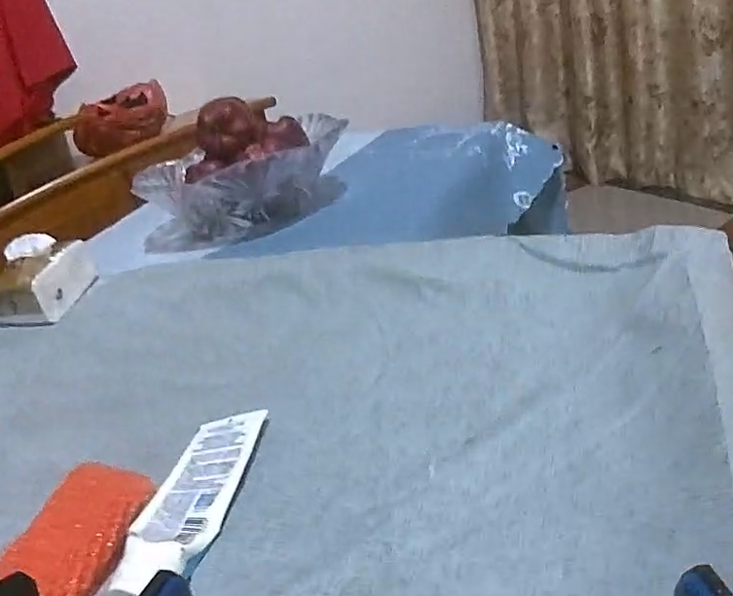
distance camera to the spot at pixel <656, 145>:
77.0 in.
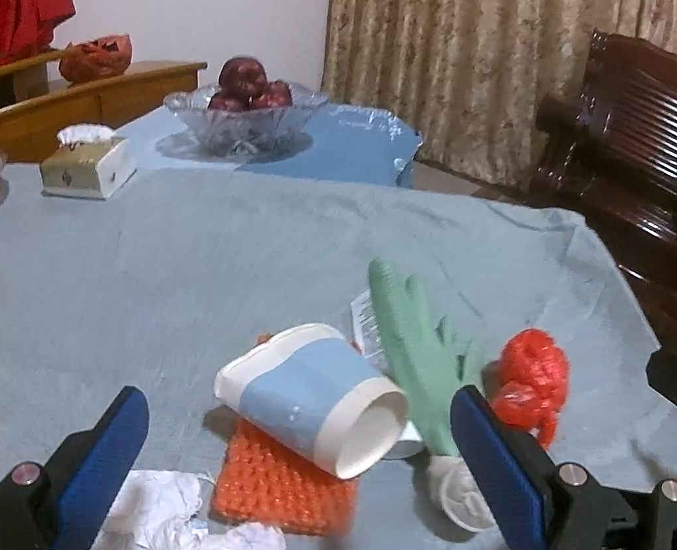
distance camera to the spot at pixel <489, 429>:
3.5 in.
